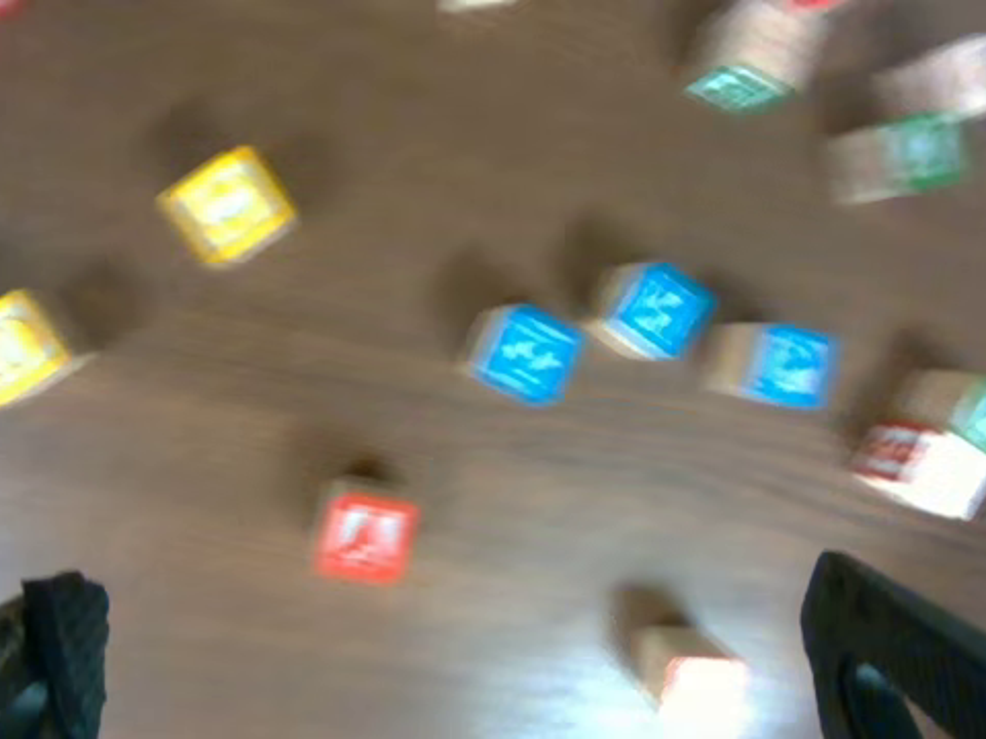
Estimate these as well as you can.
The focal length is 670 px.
Say the block at (231, 212) is blown rightward. Does it drift toward the edge or the middle of the image?
(1) the edge
(2) the middle
2
Would swinging the camera left bring the block at (231, 212) closer to the middle of the image?
(1) yes
(2) no
1
Measuring the cube at (3, 356)'s sideways offset from the gripper along the camera's right-to-left axis, is it negative or positive?
(1) negative
(2) positive
2
From the camera's view, which side of the cube at (3, 356), left or right, is nearer to the gripper?
(1) right
(2) left
1
Rejecting the object shown higher in the frame, which of the cube at (3, 356) or the block at (231, 212) would be chosen?
(1) the block
(2) the cube
2
